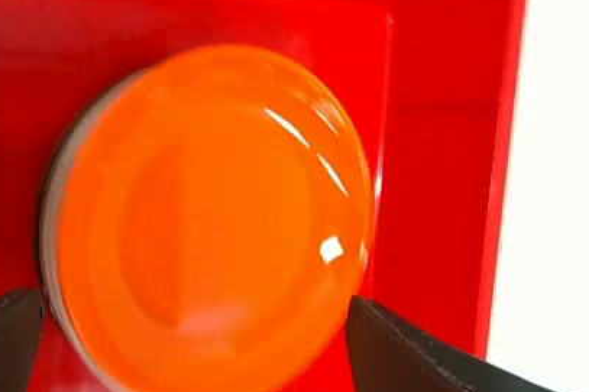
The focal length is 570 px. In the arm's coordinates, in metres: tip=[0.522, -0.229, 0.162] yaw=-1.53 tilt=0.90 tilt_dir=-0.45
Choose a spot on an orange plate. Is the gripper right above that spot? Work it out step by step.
Orange plate: pixel (213, 230)
Spot straight below the gripper: (94, 265)
Gap right in the picture ≈ 0.055 m
Gap up in the picture ≈ 0.010 m
Picture right, in the arm's axes = (cos(yaw), sin(yaw)) = (cos(-1.53), sin(-1.53)) = (0.041, -0.999)
Picture up, in the arm's axes = (-sin(yaw), cos(yaw)) = (0.999, 0.041)
Move = gap right · picture right + gap up · picture up = 0.055 · (0.041, -0.999) + 0.010 · (0.999, 0.041) = (0.012, -0.055) m
Target = tip + move = (0.522, -0.229) + (0.012, -0.055) = (0.534, -0.284) m
Length of the move = √(0.012² + (-0.055)²) = 0.056 m
Lined up (within 0.02 m)? 0.056 ≥ 0.02, so no
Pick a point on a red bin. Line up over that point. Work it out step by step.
Red bin: pixel (430, 107)
Spot straight below the gripper: (94, 265)
Gap right in the picture ≈ 0.202 m
Gap up in the picture ≈ 0.073 m
Picture right, in the arm's axes = (cos(yaw), sin(yaw)) = (cos(-1.53), sin(-1.53)) = (0.041, -0.999)
Picture up, in the arm's axes = (-sin(yaw), cos(yaw)) = (0.999, 0.041)
Move = gap right · picture right + gap up · picture up = 0.202 · (0.041, -0.999) + 0.073 · (0.999, 0.041) = (0.081, -0.199) m
Target = tip + move = (0.522, -0.229) + (0.081, -0.199) = (0.603, -0.428) m
Length of the move = √(0.081² + (-0.199)²) = 0.215 m
Already lined up (within 0.02 m)? 0.215 ≥ 0.02, so no
